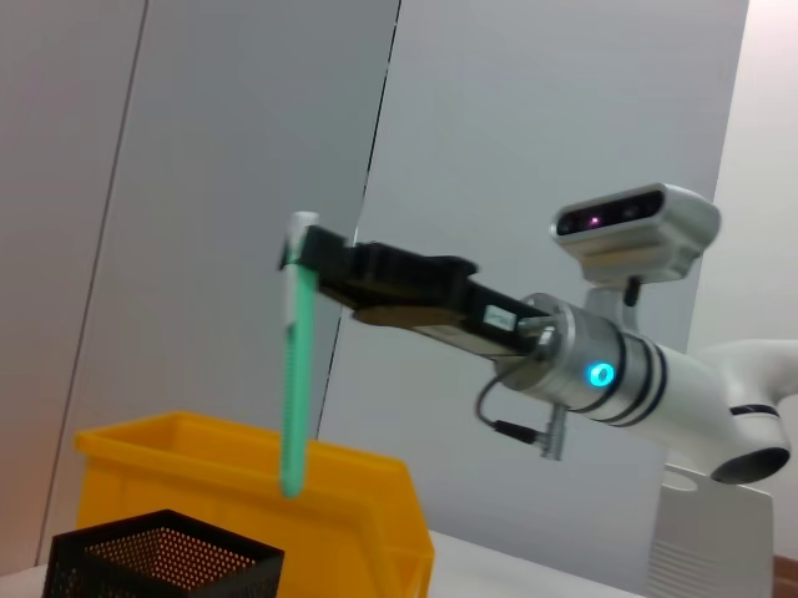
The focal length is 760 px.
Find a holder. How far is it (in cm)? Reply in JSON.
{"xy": [161, 561], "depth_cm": 37.9}
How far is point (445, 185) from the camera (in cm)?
93.1
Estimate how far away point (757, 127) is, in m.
2.448
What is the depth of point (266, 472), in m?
0.573
